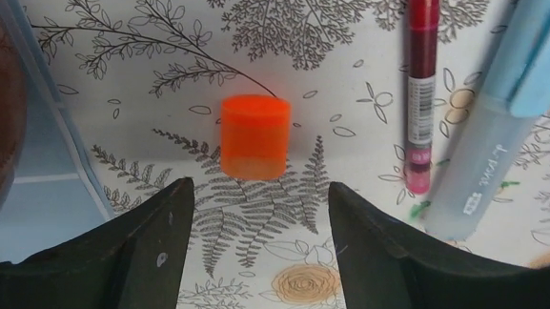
Query: A vertical partition drawn in the image halfway between the bright orange cap seen at (254, 139) and the light blue pen seen at (534, 59) splits the picture in two. Which part holds the bright orange cap seen at (254, 139): right or left?
[A] right [B] left
Result: [B] left
Query: Which side of the frame, right or left, would you cut away to lose the bright orange cap seen at (254, 139) while keeping the light blue pen seen at (534, 59)?
[A] left [B] right
Result: [A] left
